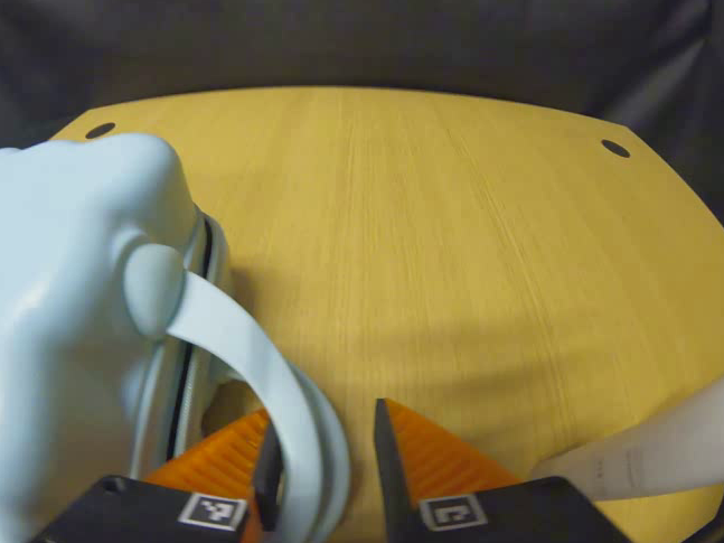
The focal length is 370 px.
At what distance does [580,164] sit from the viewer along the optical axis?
0.41 m

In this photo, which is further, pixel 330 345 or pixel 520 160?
pixel 520 160

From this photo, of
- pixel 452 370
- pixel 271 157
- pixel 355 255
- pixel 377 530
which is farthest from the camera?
pixel 271 157

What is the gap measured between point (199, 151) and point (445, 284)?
330mm

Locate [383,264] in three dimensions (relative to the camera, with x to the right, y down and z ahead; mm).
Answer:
(17, -6, 277)

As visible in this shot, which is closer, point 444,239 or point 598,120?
point 444,239

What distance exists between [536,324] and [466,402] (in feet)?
0.30

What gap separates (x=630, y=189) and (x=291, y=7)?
0.56 meters

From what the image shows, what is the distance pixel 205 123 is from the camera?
0.43 metres

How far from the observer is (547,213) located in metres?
0.33

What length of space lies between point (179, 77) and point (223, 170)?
313mm

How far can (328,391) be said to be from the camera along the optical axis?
20.9cm

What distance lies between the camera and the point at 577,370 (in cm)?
22.2

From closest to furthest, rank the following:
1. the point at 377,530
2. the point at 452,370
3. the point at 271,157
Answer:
the point at 377,530 < the point at 452,370 < the point at 271,157

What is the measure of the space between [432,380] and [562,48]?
0.62 metres

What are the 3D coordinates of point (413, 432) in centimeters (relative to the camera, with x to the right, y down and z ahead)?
(1.9, 6.4, 11.3)

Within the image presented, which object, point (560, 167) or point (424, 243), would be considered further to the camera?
point (560, 167)

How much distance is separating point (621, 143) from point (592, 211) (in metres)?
0.31

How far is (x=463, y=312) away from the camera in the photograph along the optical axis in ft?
0.83

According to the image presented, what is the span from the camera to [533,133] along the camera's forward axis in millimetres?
453

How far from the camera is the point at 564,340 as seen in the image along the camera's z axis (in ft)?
0.78

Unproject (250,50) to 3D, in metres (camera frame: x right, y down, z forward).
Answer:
(-0.168, -0.390, 0.439)

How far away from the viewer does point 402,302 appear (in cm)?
25.5
